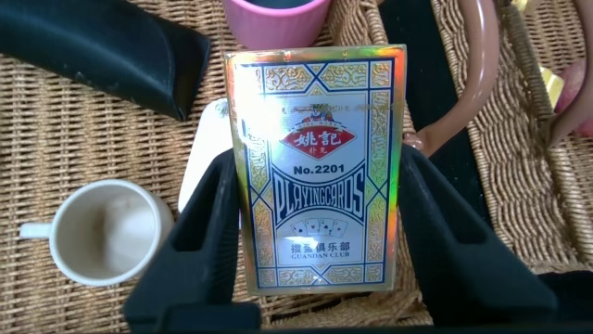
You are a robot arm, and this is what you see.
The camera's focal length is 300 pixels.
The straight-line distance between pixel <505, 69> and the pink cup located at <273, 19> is 0.174 m.
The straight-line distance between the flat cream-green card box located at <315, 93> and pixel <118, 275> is 0.145 m.
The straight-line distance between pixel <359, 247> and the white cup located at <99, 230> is 0.163 m.
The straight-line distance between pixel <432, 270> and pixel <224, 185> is 0.070 m.
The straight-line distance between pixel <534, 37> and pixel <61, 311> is 0.455 m.
